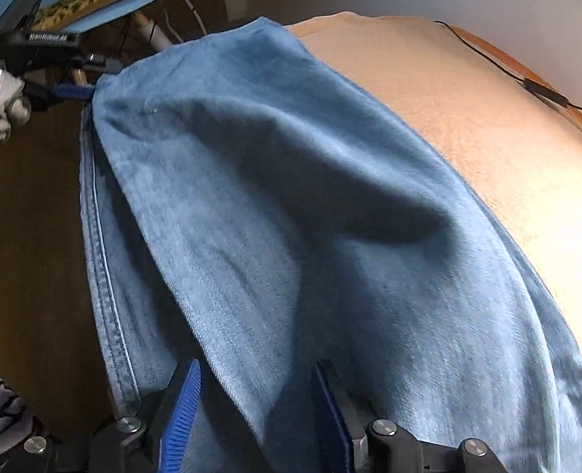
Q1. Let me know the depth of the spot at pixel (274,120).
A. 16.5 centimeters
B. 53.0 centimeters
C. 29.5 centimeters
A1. A. 16.5 centimeters

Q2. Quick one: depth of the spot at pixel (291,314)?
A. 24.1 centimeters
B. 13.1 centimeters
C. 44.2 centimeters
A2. B. 13.1 centimeters

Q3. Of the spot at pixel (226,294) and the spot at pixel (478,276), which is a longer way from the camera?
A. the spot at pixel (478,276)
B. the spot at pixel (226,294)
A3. B. the spot at pixel (226,294)

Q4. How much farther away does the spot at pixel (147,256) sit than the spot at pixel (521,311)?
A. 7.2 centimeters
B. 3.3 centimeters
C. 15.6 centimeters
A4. B. 3.3 centimeters

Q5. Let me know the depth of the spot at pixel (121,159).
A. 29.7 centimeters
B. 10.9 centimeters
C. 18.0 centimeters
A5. C. 18.0 centimeters

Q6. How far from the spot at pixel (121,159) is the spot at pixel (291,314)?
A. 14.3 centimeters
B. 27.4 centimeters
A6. A. 14.3 centimeters

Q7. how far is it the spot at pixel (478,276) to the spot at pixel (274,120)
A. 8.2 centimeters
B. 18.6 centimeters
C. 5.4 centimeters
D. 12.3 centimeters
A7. D. 12.3 centimeters

